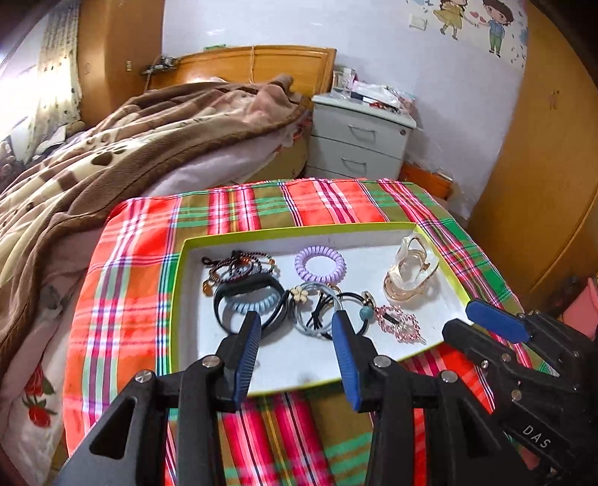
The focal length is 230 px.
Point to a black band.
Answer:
[227,292]

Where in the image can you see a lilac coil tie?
(319,264)

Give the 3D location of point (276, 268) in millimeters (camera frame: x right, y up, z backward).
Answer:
(-23, -27, -237)

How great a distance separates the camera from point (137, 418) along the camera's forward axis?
40mm

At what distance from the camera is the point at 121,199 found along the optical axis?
348 millimetres

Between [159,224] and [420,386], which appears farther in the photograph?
[159,224]

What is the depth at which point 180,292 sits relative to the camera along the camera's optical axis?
7.04 inches

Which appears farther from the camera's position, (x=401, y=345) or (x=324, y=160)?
(x=324, y=160)

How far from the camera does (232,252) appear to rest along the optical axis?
0.23 metres

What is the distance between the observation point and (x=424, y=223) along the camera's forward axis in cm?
33.1

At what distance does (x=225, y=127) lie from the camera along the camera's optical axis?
0.56 m

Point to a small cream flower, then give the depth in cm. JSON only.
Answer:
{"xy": [298, 293], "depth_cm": 20.0}

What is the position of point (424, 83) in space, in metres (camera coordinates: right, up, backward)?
(0.677, 0.879, -0.894)

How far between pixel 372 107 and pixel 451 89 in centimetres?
64.8

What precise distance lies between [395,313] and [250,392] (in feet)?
0.51

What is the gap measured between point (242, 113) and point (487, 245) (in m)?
1.34

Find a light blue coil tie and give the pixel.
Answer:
[253, 305]

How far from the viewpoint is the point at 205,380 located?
2.47 inches

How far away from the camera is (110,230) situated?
25.5 centimetres

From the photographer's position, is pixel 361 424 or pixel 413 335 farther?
pixel 413 335

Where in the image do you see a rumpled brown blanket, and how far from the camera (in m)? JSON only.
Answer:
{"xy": [122, 149], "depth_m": 0.531}

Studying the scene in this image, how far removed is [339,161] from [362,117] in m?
0.21
